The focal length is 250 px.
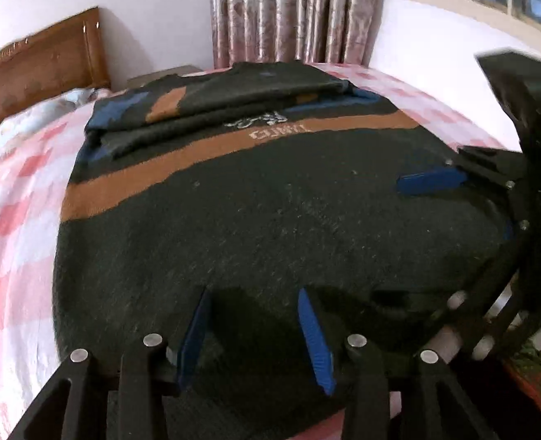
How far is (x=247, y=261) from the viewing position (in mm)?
139

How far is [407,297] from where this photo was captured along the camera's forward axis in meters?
0.105

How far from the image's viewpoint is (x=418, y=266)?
13.7cm

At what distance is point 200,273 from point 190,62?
181.6 centimetres

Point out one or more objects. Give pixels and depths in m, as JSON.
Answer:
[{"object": "dark green sweater", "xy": [242, 217], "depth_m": 0.162}]

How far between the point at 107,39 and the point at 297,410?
1894mm

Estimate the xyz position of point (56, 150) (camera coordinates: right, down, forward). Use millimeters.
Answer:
(-300, -101, 254)

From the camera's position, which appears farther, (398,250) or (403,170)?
(403,170)

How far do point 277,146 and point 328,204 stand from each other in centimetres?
8.4

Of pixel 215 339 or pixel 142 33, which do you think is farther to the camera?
pixel 142 33

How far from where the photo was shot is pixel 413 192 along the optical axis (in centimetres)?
17.6

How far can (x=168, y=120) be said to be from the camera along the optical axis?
247 millimetres

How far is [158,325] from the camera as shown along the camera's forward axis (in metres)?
0.108

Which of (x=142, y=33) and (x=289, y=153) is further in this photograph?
(x=142, y=33)

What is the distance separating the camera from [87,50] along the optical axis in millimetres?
986

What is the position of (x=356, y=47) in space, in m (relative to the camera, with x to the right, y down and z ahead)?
(0.247, -0.481, 0.561)

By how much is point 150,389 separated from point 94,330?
0.078 metres

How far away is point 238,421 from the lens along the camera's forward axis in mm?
82
